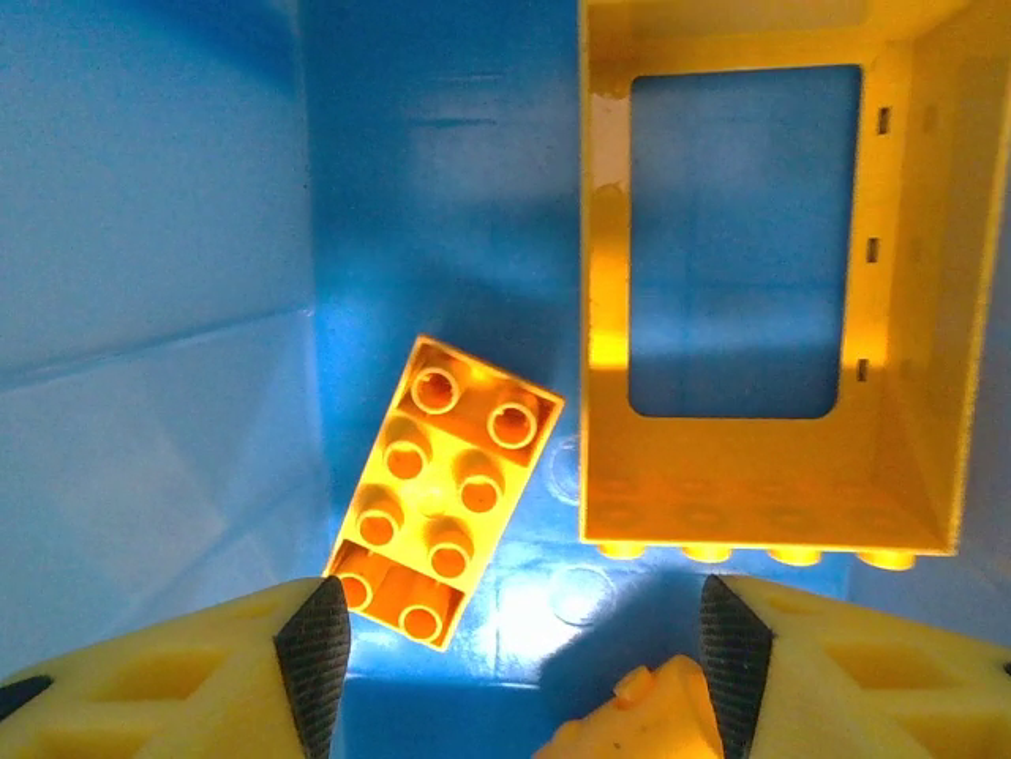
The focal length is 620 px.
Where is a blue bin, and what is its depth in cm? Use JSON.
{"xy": [258, 190], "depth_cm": 11.8}
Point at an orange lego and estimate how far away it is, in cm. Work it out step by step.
Location: (465, 430)
Edge pixels: (377, 621), (492, 367)
Size in pixels = sqrt((492 - 377)**2 + (621 - 367)**2) = 279 px
Actual size ~ 6.0 cm
Distance = focal length * actual size / size in pixels = 620 * 6.0 / 279 = 13.3 cm
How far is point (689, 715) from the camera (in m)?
0.12
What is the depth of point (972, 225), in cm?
9.8
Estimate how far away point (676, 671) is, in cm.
13.4
